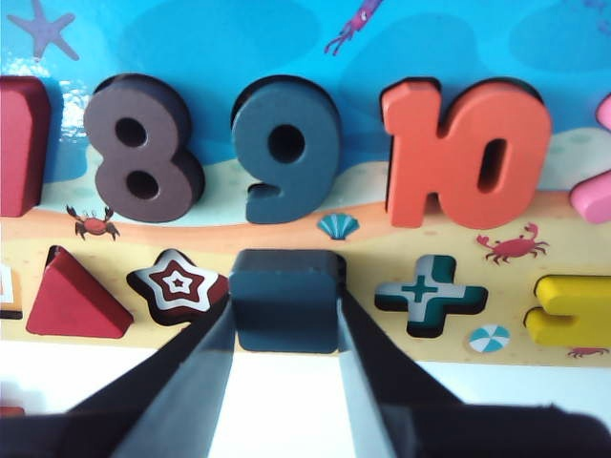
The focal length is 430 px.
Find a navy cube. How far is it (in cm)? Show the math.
Position in the image: (286, 298)
Endpoints: (231, 299), (337, 302)
Size in the image = sqrt((337 - 231)^2 + (302 - 299)^2) = 106 px
Actual size: about 3.0 cm
Distance from the camera = focal length * actual size / size in the image = 430 * 3.0 / 106 = 12.2 cm
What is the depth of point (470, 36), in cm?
10.1
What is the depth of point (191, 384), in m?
0.085
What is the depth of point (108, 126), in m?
0.112
